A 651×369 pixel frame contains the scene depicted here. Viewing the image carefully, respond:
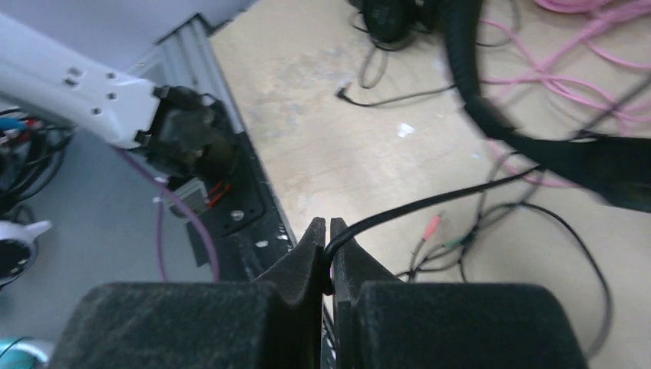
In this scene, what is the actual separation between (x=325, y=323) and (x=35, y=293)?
0.635 meters

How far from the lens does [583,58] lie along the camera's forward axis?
35.3cm

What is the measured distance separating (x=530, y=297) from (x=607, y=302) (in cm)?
35.3

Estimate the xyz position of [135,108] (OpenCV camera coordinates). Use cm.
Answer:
(-18.0, -7.5, 30.3)

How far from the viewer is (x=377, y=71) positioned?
0.432 metres

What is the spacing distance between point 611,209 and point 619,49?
0.172m

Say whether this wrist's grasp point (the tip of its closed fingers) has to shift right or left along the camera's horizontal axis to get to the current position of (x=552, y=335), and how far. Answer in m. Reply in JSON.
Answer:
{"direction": "right", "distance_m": 0.023}

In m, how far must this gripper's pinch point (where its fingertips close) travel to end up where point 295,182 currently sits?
0.283

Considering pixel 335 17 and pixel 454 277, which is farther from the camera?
pixel 335 17

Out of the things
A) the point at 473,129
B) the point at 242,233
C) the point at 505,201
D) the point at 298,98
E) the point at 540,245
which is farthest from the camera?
the point at 298,98

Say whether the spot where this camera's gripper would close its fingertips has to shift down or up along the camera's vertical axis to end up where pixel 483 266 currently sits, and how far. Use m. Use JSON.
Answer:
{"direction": "down", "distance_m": 0.061}

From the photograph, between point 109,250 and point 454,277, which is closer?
point 454,277

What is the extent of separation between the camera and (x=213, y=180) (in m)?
0.431

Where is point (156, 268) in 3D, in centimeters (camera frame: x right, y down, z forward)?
(-24.0, 10.8, 45.5)

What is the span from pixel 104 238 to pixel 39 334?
169 mm

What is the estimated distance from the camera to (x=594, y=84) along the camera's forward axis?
1.121ft

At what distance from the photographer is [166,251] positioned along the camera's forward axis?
45.8cm

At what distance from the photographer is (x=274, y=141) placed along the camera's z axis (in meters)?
0.456

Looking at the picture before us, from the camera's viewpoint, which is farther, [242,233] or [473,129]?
[242,233]

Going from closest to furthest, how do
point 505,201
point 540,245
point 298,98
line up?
point 540,245 → point 505,201 → point 298,98

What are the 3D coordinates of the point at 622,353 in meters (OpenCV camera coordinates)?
(0.247, 0.138, 0.280)

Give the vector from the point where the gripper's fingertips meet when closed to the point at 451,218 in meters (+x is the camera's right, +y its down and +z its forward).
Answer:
(0.128, 0.015, 0.205)

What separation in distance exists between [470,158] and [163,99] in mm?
321

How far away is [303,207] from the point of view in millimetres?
415

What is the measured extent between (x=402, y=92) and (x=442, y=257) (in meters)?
0.204

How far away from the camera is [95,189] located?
53.7cm

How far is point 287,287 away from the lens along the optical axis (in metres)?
0.075
